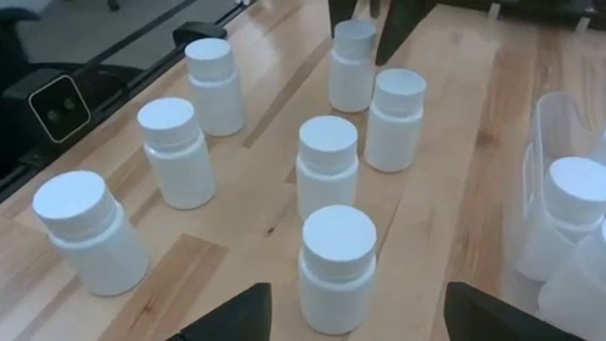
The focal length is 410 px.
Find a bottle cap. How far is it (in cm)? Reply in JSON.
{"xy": [74, 204], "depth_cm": 20.6}
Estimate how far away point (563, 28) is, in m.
0.51
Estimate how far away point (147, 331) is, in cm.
23.7
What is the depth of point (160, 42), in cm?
227.2
